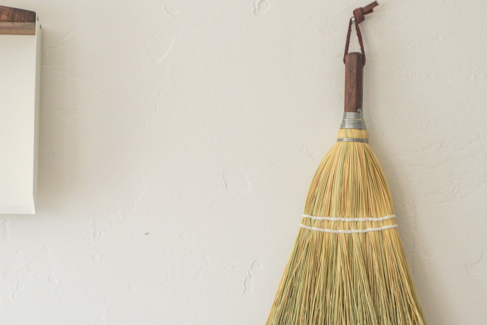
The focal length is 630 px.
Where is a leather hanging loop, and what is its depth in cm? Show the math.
Location: (357, 20)
Edge pixels: (344, 62), (366, 5)
Span in the image = √((366 − 344)² + (62 − 5)²) = 61 px
Actual span ≈ 6.5 cm
Depth = focal length × actual span / span in the image = 630 × 6.5 / 61 = 67.1 cm
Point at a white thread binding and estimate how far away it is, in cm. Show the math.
Location: (347, 230)
Edge pixels: (299, 224), (396, 227)
Span in the image = √((396 − 299)² + (227 − 224)²) = 97 px
Actual span ≈ 10.0 cm
Depth = focal length × actual span / span in the image = 630 × 10.0 / 97 = 64.9 cm
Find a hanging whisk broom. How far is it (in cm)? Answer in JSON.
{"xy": [351, 282], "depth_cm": 64.5}
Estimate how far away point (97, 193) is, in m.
0.693
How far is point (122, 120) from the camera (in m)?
0.692
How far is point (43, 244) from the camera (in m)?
0.692
